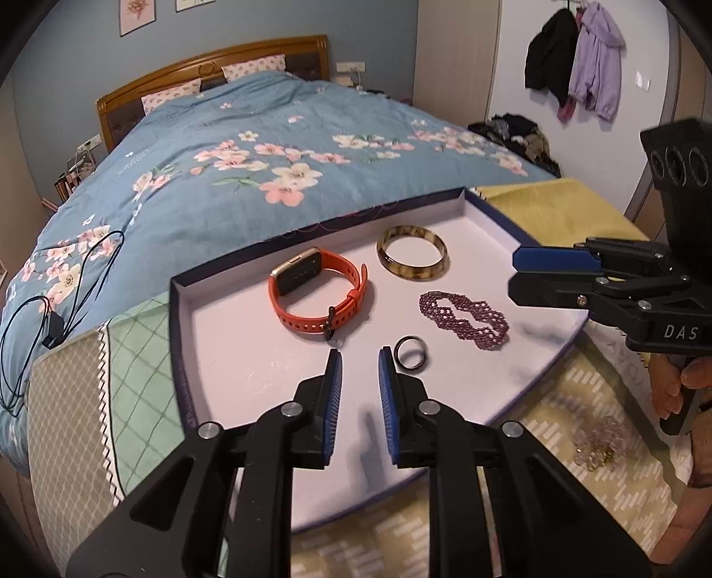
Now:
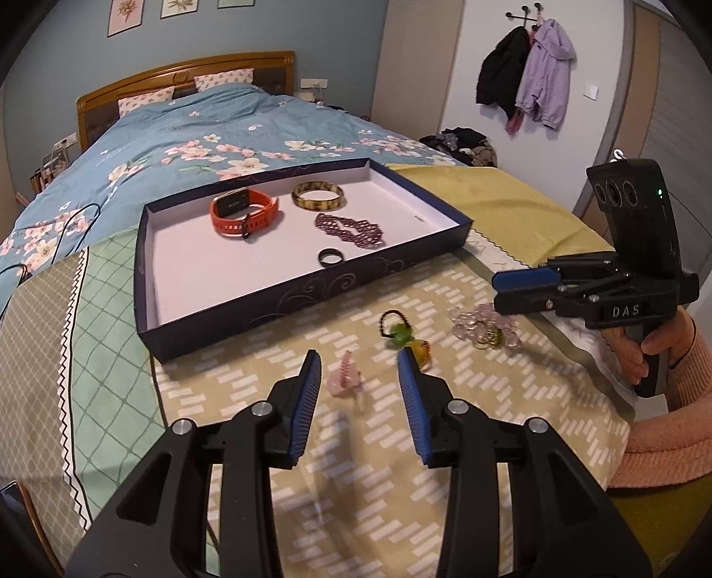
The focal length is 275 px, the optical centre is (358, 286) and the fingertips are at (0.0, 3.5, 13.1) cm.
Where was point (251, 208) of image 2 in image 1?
[324, 277]
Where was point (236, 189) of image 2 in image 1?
[301, 253]
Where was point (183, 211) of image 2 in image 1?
[227, 280]
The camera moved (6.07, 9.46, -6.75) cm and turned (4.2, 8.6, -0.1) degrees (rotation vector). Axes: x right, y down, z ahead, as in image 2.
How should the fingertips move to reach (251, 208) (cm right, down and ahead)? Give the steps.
Match in image 1: (324, 277)
Lens distortion: too large to triangulate
Depth by eye: about 28.0 cm
Right of the camera: about -12.0 cm
Down from the camera: about -8.7 cm
Offset = (right, down, depth) - fingertips = (-12.0, -8.7, 28.0) - (0.0, 3.5, 13.1) = (-12.0, -12.2, 14.9) cm
Between the fingers? no
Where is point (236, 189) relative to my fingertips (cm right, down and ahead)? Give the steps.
Match in image 1: (301, 253)
Lens distortion: too large to triangulate
Depth by eye: about 25.7 cm
Right of the camera: about -13.0 cm
Down from the camera: about -10.3 cm
Offset = (right, down, depth) - fingertips = (-13.0, -10.3, 25.7) - (0.0, 3.5, 13.1) = (-13.0, -13.8, 12.6) cm
Between the fingers? no
